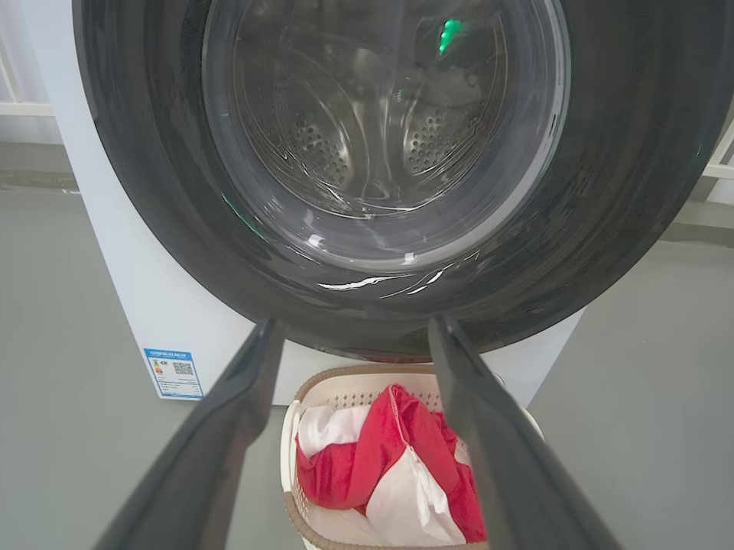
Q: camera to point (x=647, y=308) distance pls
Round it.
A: 106 centimetres
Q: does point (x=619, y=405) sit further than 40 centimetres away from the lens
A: yes
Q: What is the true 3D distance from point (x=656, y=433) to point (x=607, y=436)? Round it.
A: 12 centimetres
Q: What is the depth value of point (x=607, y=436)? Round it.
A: 68 centimetres
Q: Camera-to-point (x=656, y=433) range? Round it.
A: 70 centimetres
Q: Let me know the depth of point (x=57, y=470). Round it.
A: 47 centimetres
